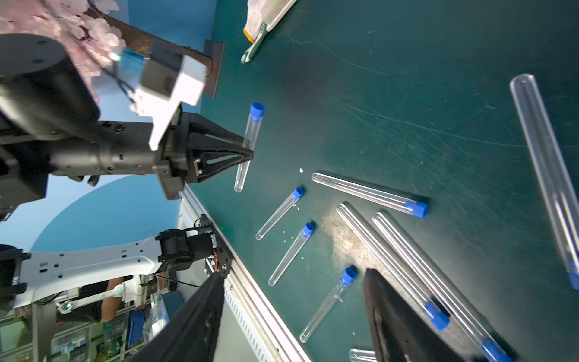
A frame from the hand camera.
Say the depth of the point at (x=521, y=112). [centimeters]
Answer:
17.6 centimeters.
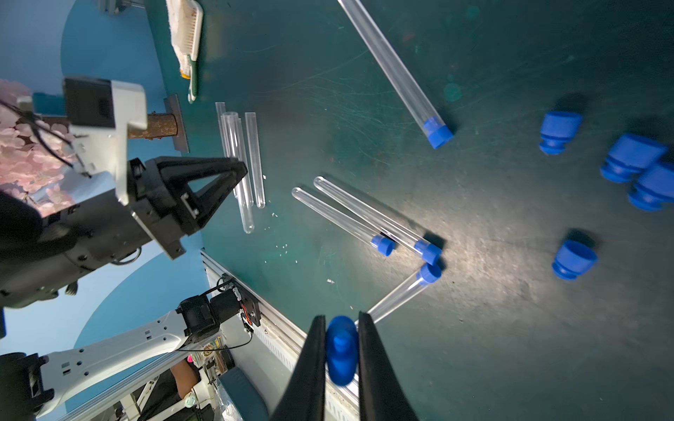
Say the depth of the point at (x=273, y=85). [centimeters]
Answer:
31.9 centimeters.
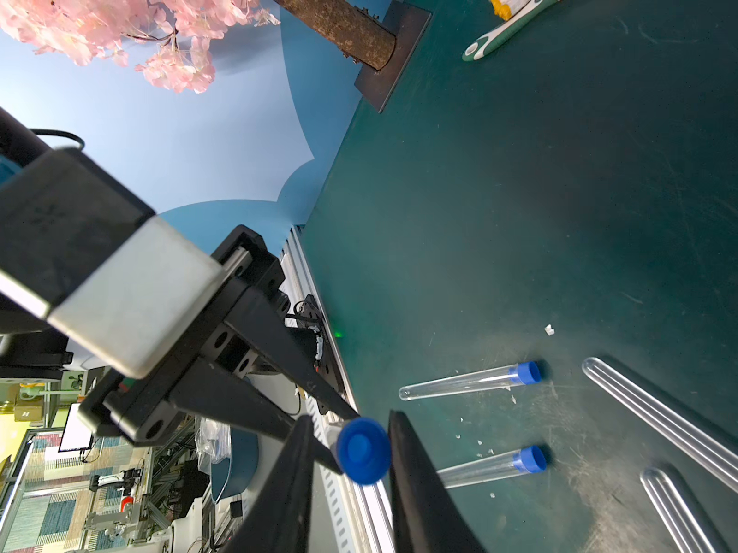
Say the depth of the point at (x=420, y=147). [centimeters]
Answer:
41.7 centimeters.
